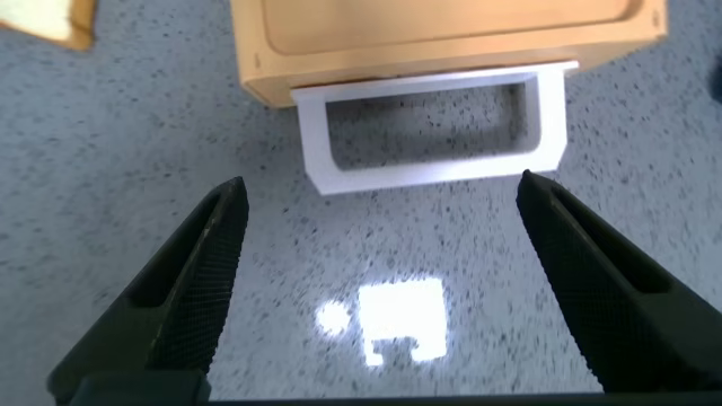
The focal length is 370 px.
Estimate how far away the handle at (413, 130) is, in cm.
20.2
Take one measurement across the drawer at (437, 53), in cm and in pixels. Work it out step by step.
Real span ~ 19.1 cm
Edge pixels: (237, 53), (626, 53)
Apparent span = 626 - 237 = 389 px
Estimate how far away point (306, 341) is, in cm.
24.9
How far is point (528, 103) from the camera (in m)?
0.21
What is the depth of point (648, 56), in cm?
24.1
